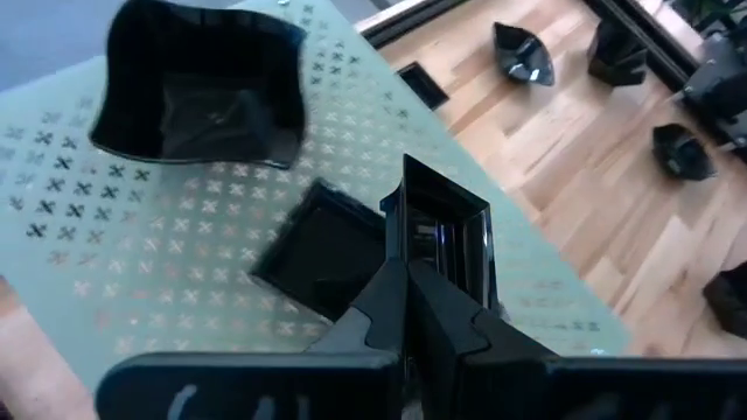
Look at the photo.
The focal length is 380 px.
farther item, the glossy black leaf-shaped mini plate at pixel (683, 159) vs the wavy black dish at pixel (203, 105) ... the glossy black leaf-shaped mini plate
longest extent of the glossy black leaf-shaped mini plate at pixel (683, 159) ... 85 mm
